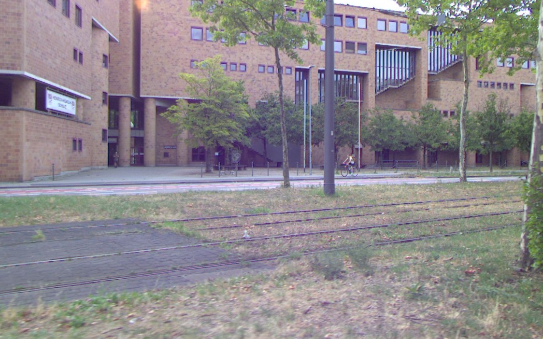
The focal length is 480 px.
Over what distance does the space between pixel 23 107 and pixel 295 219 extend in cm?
2341

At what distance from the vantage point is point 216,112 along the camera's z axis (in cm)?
3884

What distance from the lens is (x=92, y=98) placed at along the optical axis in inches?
1654

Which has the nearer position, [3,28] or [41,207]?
[41,207]

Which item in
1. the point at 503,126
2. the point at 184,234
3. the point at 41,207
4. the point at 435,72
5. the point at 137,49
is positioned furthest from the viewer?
the point at 435,72

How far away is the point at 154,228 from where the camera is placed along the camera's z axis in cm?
890

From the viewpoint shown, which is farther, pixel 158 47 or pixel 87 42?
pixel 158 47

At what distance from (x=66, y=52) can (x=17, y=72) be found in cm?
634

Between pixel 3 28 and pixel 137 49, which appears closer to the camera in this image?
pixel 3 28

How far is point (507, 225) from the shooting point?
30.9ft

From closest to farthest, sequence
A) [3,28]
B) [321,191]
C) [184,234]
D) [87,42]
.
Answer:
[184,234], [321,191], [3,28], [87,42]

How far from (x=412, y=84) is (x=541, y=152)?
217ft

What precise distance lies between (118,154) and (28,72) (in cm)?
2542

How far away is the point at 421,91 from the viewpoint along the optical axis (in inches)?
2625

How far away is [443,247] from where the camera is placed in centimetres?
688

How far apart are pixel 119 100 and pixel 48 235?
47.6m

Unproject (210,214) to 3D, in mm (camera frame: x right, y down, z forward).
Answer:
(-1444, 1022, 11291)

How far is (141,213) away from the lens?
11.1 m

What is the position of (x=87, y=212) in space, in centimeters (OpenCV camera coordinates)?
(-435, 97, 1115)

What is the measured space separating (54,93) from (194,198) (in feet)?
77.8

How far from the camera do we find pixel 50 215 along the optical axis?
35.2 feet

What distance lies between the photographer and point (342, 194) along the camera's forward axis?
52.4 ft

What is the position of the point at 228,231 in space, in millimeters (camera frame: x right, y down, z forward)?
(-801, 1109, 8951)
